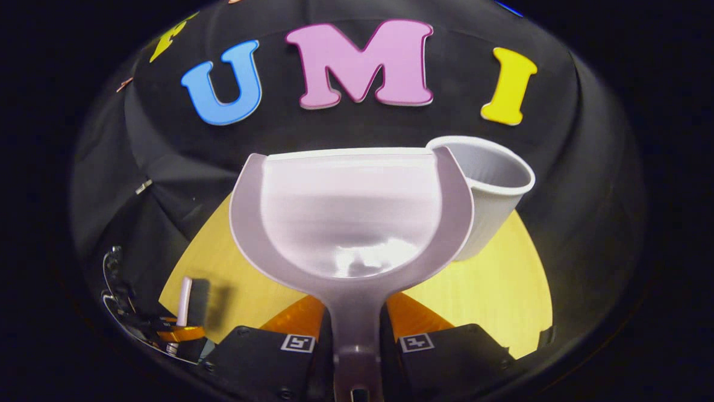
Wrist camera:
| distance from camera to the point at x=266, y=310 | 29 centimetres. |
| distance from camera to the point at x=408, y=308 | 10 centimetres. |
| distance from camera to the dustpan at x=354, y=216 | 17 centimetres. |
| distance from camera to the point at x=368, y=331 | 8 centimetres. |
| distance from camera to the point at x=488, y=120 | 28 centimetres. |
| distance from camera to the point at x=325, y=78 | 28 centimetres. |
